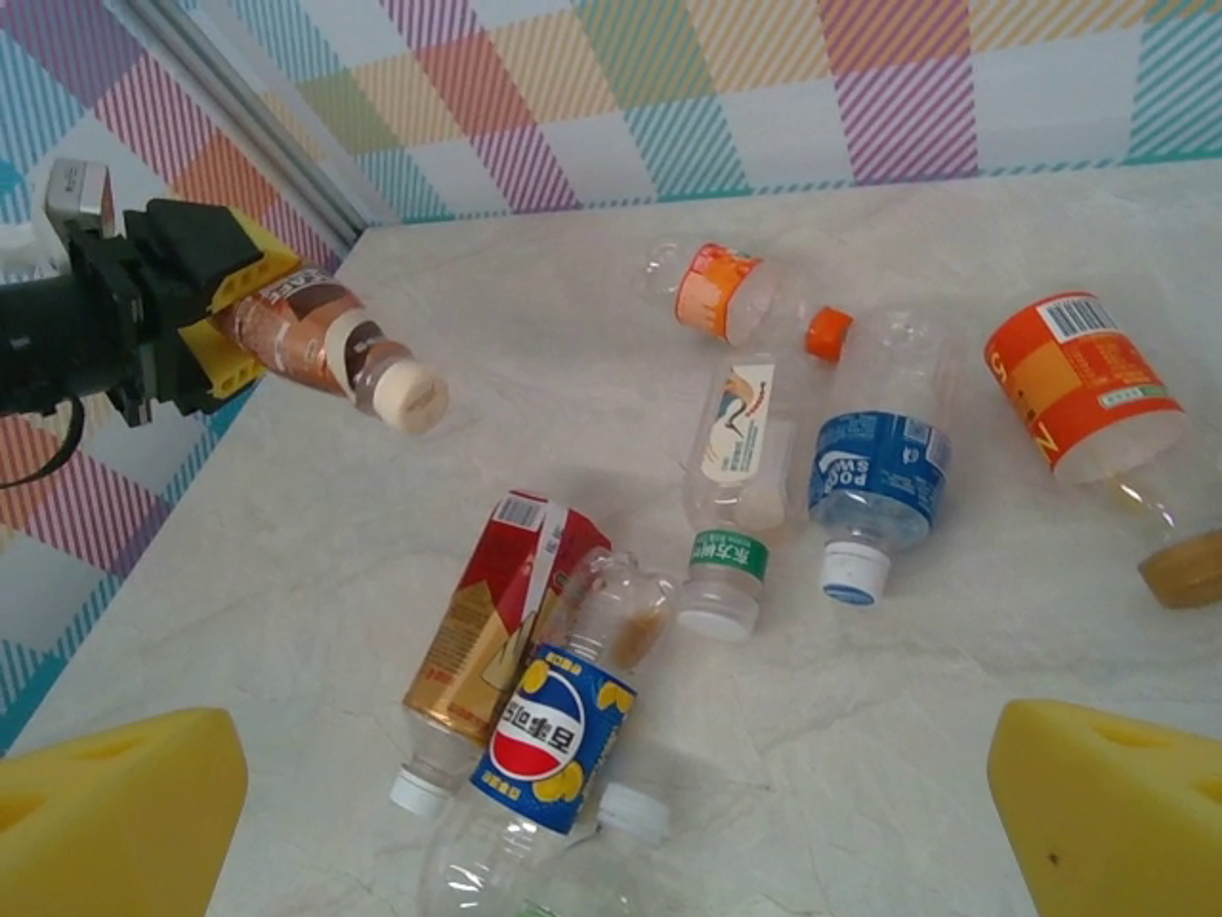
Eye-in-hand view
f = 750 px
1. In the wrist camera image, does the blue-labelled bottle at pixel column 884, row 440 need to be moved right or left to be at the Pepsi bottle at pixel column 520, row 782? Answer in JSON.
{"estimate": "left"}
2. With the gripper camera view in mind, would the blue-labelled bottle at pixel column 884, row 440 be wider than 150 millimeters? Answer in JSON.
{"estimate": false}
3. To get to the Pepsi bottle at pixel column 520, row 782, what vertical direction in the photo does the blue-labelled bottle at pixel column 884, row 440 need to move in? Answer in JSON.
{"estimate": "down"}
